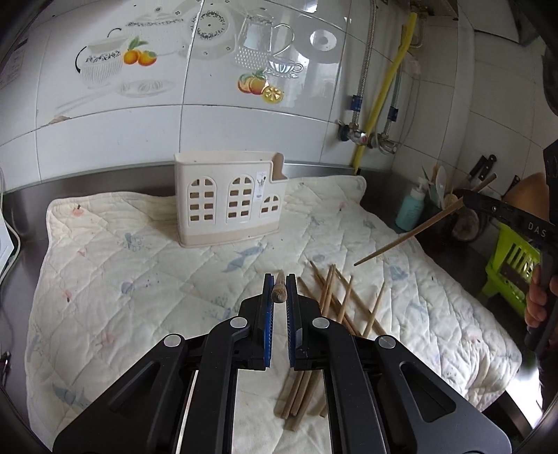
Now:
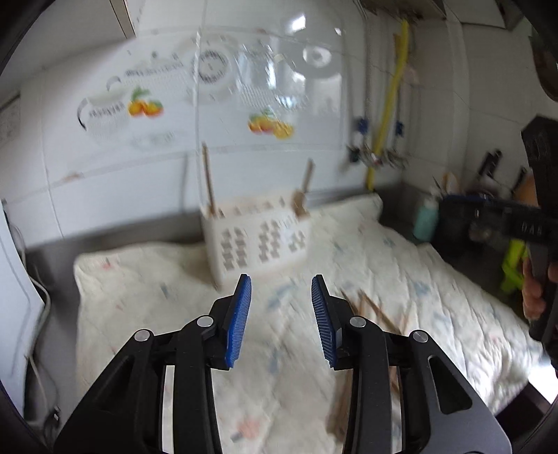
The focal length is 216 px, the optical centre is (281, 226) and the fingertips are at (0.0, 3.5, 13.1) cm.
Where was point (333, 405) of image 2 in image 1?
[284, 384]
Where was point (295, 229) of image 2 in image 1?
[269, 190]
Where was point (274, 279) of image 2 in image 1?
[241, 241]
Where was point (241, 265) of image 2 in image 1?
[207, 219]
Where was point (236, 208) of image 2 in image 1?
[212, 162]
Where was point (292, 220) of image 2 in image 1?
[266, 179]
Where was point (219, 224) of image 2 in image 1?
[189, 171]
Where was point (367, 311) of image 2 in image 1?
[336, 286]
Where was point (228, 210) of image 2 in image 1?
[204, 162]
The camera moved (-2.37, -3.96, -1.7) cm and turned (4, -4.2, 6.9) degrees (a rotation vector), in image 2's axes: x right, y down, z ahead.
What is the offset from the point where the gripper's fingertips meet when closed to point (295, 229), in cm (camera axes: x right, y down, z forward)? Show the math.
Match in image 1: (269, 190)
Lens distortion: small
With the camera's turn undone = (269, 190) rotated by (-4, 4.2, -6.9) degrees = (282, 206)
Shift in y = 206 - 229 = -23 px
Pixels from centre = 206 - 226 = -20 px
Depth = (focal length · move down - pixels from centre · move ahead) / shift = (216 · (-3.96) - (-20) · (-1.7)) / (-23) = (-855.36 - 34) / (-23) = -889.36 / (-23) = 38.7 cm
Right of the camera = (x - centre x) · depth / focal length = (295 - 281) · 38.7 / 216 = 2.5 cm
Down from the camera = (y - centre y) · depth / focal length = (229 - 226) · 38.7 / 216 = 0.5 cm
From the fingertips = (right, down, depth) - fingertips = (2.5, 0.5, 38.7) - (0.0, 3.5, 13.1) = (2.5, -3.0, 25.6) cm
Between the fingers? no
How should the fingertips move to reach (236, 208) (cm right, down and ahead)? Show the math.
Match in image 1: (212, 162)
Lens distortion: too large to triangulate
Depth by eye ≈ 36.7 cm
Right of the camera = (x - centre x) · depth / focal length = (236 - 281) · 36.7 / 216 = -7.6 cm
Down from the camera = (y - centre y) · depth / focal length = (208 - 226) · 36.7 / 216 = -3.1 cm
From the fingertips = (right, down, depth) - fingertips = (-7.6, -3.1, 36.7) - (0.0, 3.5, 13.1) = (-7.6, -6.6, 23.6) cm
Between the fingers? no
